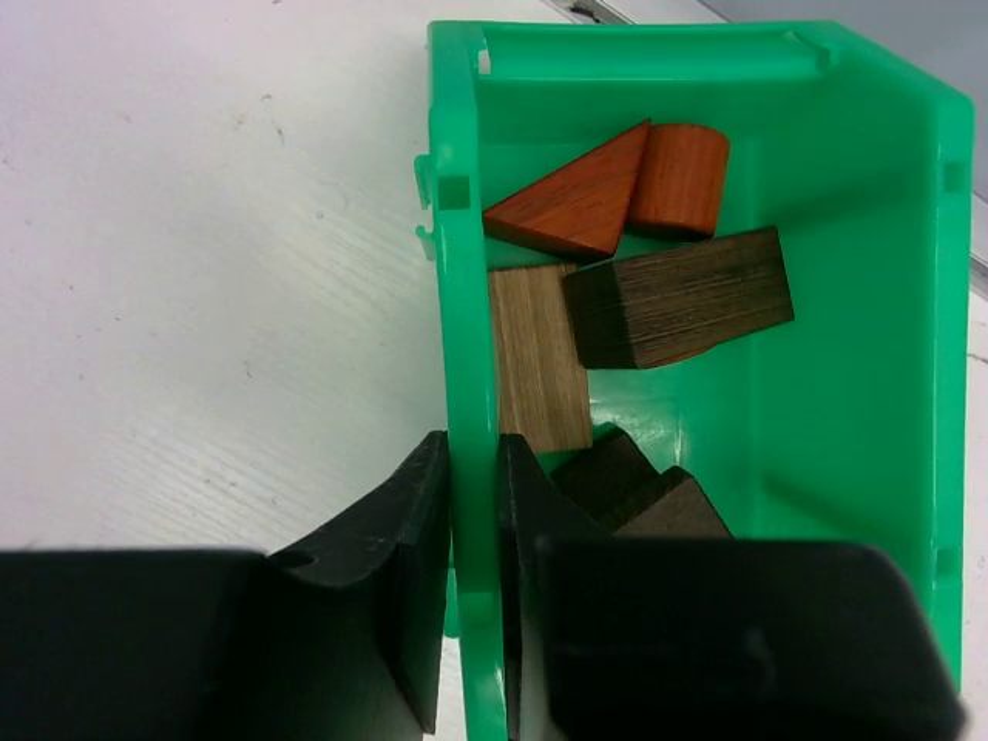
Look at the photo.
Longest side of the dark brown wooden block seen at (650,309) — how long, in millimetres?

I'd say 70 mm.

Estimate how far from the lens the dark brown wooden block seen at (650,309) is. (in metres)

About 0.169 m from the camera.

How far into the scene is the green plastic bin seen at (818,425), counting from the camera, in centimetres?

18.6 cm, roughly.

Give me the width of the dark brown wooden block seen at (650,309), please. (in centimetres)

I'd say 3.0 cm.

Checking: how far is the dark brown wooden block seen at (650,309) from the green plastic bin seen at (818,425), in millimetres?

About 68 mm.

